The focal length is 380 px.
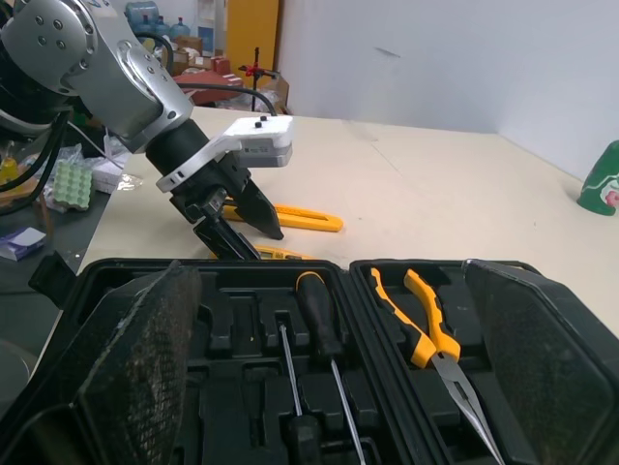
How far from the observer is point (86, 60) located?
25.0 centimetres

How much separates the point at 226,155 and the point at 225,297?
0.111 meters

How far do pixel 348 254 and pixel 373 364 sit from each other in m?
0.158

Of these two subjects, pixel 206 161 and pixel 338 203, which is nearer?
pixel 206 161

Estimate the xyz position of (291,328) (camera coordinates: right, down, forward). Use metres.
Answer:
(-0.013, 0.065, 0.259)

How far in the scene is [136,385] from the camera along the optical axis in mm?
60

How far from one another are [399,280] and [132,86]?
0.254m

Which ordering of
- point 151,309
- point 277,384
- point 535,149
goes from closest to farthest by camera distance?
point 151,309 → point 277,384 → point 535,149

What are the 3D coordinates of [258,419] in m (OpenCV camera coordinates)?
(-0.028, 0.101, 0.205)

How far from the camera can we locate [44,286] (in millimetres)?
228

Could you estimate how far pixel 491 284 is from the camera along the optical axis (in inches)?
3.38

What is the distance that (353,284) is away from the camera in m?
0.299

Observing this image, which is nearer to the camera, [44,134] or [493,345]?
[493,345]

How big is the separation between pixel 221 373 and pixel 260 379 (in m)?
0.024

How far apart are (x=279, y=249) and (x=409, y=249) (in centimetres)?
14.6

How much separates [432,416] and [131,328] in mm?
198

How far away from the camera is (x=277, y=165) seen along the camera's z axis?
0.954 feet

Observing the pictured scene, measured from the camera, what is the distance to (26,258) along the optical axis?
1.393 m

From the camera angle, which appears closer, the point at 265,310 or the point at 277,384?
the point at 277,384

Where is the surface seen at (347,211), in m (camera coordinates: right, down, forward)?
(0.044, -0.026, 0.457)

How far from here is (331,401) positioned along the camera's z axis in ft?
0.706

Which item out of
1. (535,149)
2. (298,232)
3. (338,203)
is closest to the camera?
(298,232)

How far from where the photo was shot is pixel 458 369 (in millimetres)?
241
